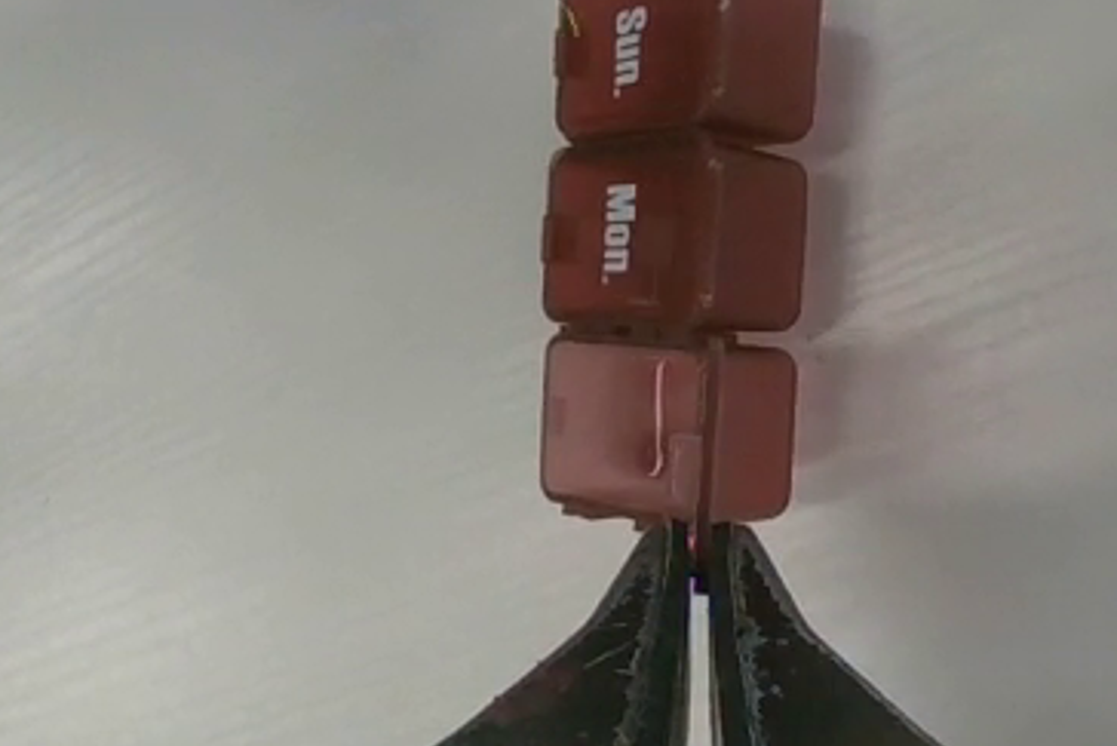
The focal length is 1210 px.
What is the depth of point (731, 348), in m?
0.161
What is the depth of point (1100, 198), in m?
0.180
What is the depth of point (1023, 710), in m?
0.186
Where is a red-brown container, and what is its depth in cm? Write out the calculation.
Pixel: (673, 228)
Edge pixels: (544, 237), (805, 237)
Span in the image = 805 - 544 = 261 px
True span ≈ 3.8 cm
Depth = focal length · true span / span in the image = 1210 · 3.8 / 261 = 17.6 cm
